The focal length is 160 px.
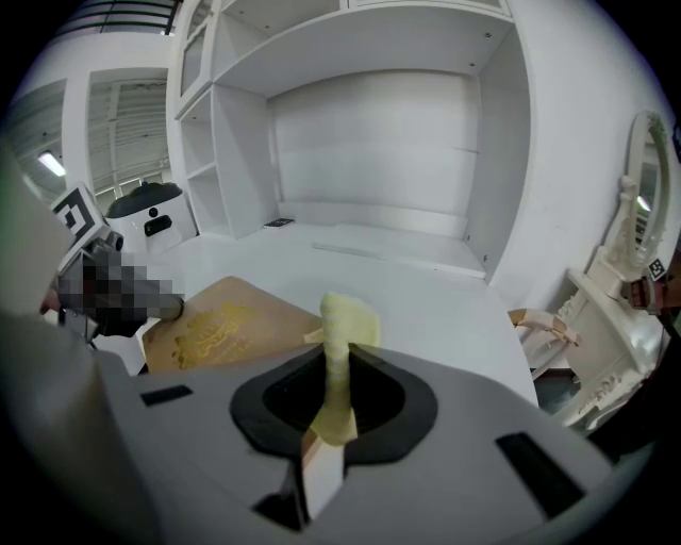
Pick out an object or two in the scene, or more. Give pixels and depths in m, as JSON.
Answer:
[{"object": "yellow cloth", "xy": [343, 320], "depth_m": 0.099}]

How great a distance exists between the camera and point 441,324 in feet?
0.643

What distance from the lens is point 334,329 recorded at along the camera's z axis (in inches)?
3.71

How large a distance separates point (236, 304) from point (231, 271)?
0.198m

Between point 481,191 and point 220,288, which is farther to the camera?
point 481,191

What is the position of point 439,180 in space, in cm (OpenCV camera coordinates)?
(29.2, -25.6, 39.3)

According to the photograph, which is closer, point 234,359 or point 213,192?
point 234,359

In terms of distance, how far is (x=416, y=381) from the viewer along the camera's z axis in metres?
0.057

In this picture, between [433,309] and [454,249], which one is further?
[454,249]

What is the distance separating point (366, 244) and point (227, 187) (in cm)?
45.3

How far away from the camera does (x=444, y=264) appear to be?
0.300m

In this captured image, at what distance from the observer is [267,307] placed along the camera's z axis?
0.530ft

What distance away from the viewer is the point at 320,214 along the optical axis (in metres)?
0.571

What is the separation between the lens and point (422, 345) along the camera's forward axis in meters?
0.172

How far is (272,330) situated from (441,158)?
559 mm

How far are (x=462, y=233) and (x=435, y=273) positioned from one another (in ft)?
0.785

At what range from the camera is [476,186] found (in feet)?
1.092

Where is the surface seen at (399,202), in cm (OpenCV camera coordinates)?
(18.7, -20.5, 47.0)
